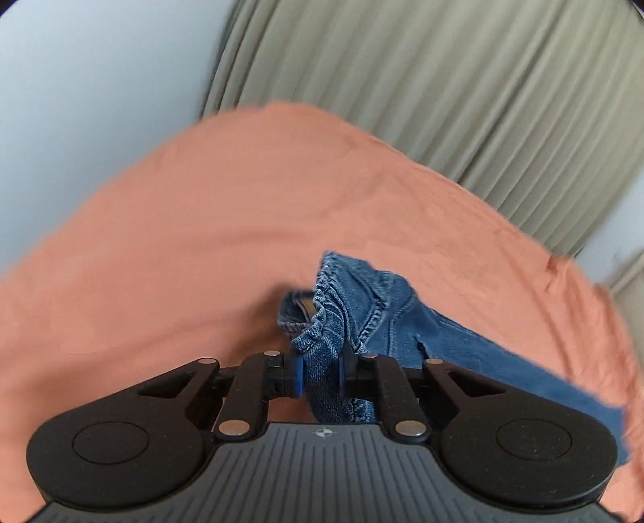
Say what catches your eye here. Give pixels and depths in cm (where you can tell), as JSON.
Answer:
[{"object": "orange bedspread", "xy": [201, 225], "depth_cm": 34.2}, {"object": "pale wall", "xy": [81, 81]}, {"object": "waistband", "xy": [322, 322], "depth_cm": 14.2}]

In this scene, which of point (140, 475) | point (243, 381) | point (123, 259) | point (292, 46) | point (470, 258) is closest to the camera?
point (140, 475)

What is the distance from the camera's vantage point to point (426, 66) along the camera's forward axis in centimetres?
101.4

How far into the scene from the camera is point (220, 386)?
0.285 ft

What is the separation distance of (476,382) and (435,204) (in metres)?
0.63

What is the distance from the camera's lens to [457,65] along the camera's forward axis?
3.176 feet

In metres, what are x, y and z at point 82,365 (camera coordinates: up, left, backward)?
(-0.076, 0.193, -0.175)

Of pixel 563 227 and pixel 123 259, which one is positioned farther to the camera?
pixel 563 227

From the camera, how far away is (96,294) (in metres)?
0.22

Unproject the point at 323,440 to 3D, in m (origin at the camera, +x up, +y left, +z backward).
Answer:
(-0.037, 0.000, -0.058)

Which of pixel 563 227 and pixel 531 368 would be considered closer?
pixel 531 368

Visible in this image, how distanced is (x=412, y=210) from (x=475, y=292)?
0.20m

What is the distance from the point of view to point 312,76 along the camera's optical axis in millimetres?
1132

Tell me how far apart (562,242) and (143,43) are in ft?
7.08

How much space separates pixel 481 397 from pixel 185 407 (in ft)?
0.25

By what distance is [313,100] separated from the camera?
1.21 metres

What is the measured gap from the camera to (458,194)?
77.6cm

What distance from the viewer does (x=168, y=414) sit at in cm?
6.1
